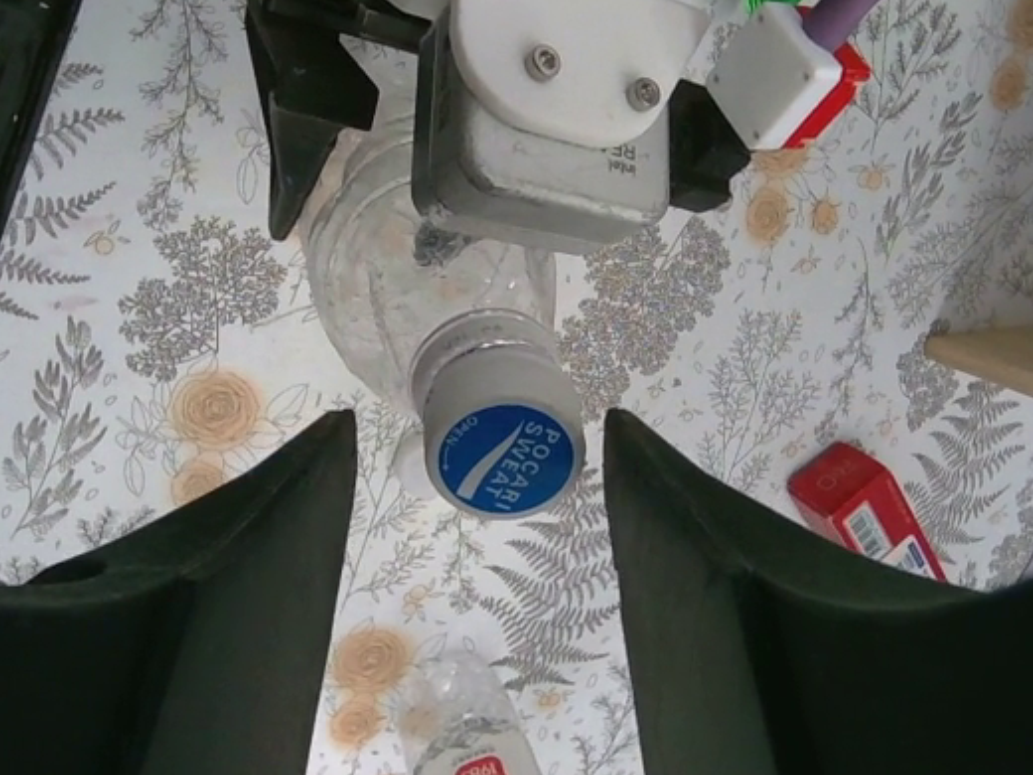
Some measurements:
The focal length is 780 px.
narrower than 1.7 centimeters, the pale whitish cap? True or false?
False

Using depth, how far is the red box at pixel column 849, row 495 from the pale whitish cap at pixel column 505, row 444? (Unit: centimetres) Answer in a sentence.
As the crow flies, the red box at pixel column 849, row 495 to the pale whitish cap at pixel column 505, row 444 is 39.0 centimeters.

